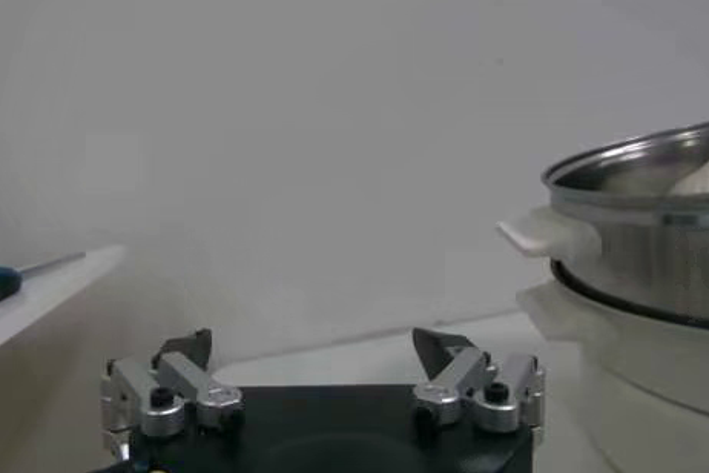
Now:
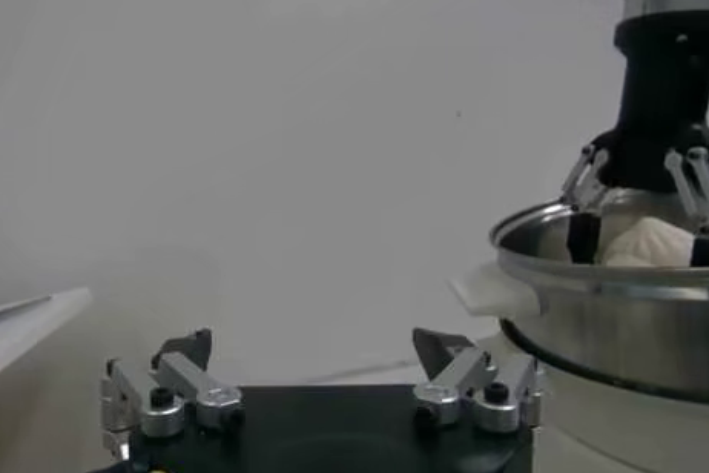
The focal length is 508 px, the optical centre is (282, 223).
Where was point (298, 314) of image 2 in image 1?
[331, 271]
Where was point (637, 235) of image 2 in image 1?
[705, 176]
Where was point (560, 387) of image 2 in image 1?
[626, 331]
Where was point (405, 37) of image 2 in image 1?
out of view
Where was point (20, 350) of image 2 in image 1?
[57, 300]
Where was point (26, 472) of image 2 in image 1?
[65, 427]
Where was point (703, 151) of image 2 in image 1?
out of view
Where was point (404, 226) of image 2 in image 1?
[441, 180]
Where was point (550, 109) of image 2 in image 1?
[600, 54]
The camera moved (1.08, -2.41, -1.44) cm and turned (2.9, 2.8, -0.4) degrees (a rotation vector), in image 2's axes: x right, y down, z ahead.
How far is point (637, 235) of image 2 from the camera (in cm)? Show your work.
Match in image 1: (705, 176)
Lens distortion: small
With the camera's turn undone = (705, 176) rotated by (-2.9, -2.8, 0.4) degrees = (664, 206)
Disparity in y = 206 − 235 = -29 px
Pixels from centre = 206 − 223 = -17 px
Depth = (focal length × move down − pixels from centre × move ahead) / disparity = (508 × (-2.41) − (-17) × (-1.44)) / (-29) = (-1224.28 − 24.48) / (-29) = -1248.76 / (-29) = 43.1 cm
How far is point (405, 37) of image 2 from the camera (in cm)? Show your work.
Match in image 1: out of view, so can't triangulate
Estimated depth ≈ 65.5 cm
